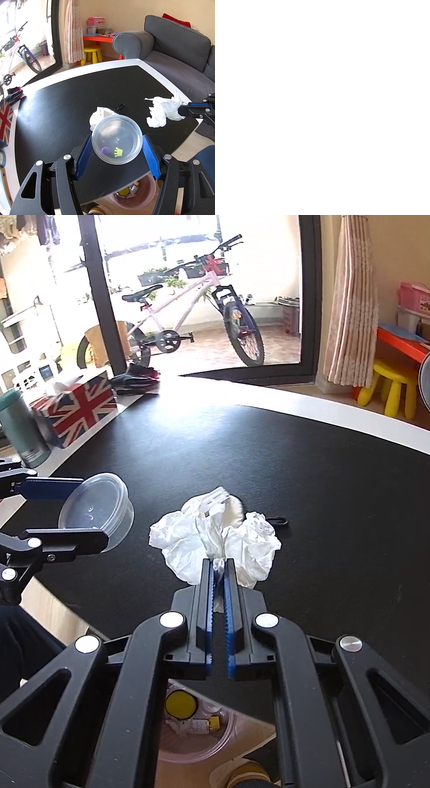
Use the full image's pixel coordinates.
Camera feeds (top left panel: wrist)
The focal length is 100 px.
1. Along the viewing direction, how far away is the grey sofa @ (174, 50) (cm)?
Maybe 76.7 cm.
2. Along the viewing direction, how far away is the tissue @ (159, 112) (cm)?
Maybe 13.5 cm.
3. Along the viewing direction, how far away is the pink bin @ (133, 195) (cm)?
Maybe 42.5 cm.
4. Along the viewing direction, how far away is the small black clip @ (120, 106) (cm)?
Maybe 31.6 cm.
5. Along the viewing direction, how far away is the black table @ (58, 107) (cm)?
Maybe 31.3 cm.
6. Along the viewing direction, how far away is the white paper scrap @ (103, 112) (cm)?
Maybe 26.9 cm.
